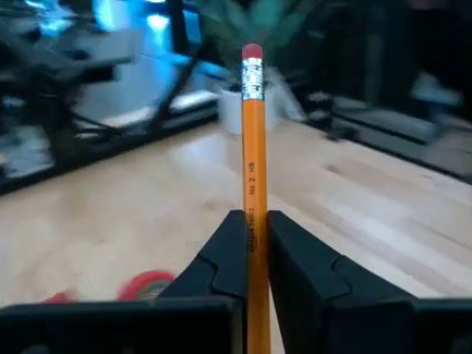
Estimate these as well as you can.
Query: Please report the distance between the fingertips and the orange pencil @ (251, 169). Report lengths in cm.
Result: about 1.7 centimetres
